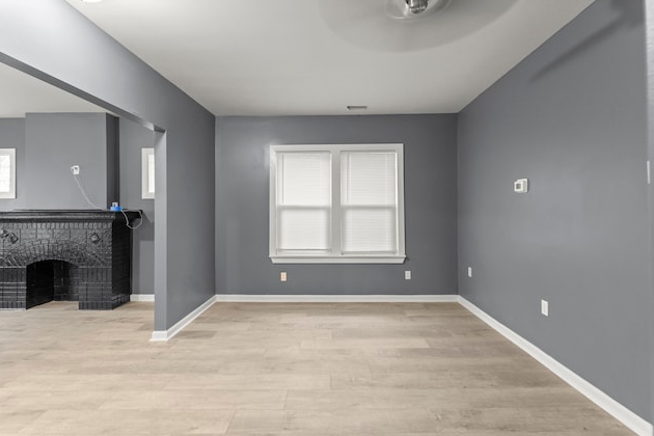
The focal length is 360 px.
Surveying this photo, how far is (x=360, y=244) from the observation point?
5112 mm

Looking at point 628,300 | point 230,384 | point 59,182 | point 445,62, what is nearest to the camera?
point 628,300

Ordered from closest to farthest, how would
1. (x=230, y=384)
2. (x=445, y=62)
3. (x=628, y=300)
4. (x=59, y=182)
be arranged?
(x=628, y=300) < (x=230, y=384) < (x=445, y=62) < (x=59, y=182)

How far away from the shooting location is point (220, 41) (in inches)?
113

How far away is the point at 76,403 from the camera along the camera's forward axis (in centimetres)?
241

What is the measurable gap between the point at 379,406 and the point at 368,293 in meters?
2.73

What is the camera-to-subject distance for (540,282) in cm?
305

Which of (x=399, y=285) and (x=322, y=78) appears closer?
(x=322, y=78)

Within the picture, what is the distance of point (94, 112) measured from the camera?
5.01m

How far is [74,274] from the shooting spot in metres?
5.18

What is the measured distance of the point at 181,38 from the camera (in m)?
2.82

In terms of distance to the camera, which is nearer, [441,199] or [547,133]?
[547,133]

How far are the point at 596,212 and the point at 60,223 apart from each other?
228 inches

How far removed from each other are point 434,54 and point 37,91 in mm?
4422

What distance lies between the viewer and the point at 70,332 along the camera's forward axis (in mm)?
3818

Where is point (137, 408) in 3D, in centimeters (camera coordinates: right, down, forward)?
(-124, 124, 235)

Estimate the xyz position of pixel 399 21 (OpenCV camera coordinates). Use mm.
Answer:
(517, -1409, 2571)

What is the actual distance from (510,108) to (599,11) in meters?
1.23

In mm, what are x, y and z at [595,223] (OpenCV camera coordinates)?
(1788, 38, 2389)

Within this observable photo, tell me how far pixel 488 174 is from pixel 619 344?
223 cm

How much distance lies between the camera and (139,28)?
8.69ft

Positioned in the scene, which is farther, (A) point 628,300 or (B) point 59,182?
(B) point 59,182

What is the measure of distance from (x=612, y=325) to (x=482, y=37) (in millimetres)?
2235
